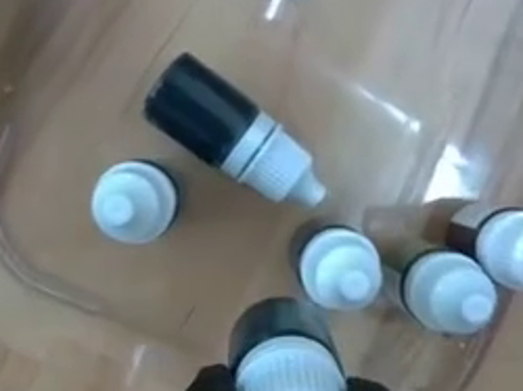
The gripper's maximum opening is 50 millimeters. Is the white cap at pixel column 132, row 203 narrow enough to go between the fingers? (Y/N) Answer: Y
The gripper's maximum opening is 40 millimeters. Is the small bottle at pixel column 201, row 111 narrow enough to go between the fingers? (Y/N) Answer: Y
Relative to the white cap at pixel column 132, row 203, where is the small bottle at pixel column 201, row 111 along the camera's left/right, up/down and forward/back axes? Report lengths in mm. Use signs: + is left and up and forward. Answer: (-13, 24, 19)
